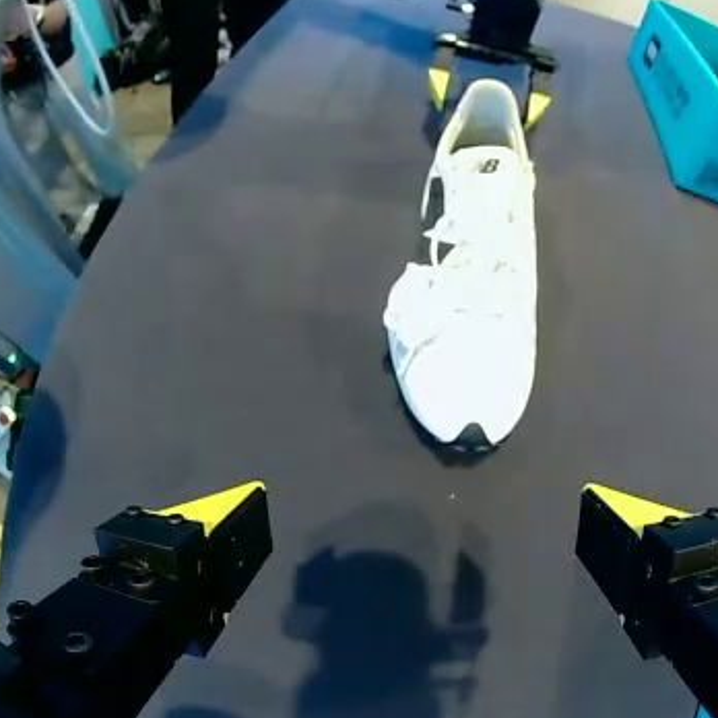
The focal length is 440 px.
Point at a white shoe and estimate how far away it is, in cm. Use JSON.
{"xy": [459, 316], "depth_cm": 27.4}
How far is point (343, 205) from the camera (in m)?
0.399
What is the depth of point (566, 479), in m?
0.302
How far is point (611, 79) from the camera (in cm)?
56.5
